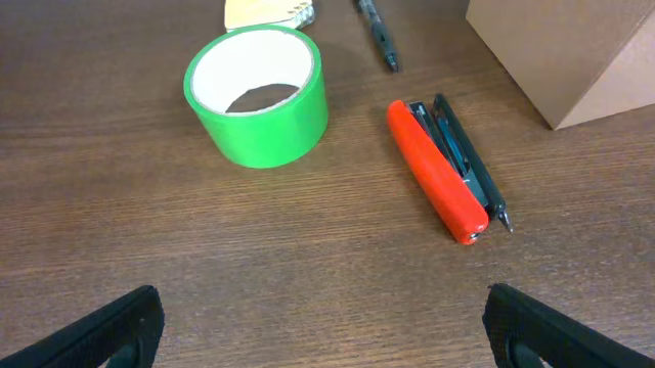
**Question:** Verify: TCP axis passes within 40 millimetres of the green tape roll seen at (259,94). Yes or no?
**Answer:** No

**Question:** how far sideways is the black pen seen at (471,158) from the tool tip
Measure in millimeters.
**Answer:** right: 87

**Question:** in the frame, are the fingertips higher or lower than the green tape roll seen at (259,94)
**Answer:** Lower

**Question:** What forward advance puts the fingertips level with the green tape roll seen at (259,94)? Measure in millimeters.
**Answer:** 201

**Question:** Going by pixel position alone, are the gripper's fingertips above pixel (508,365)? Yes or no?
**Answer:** Yes

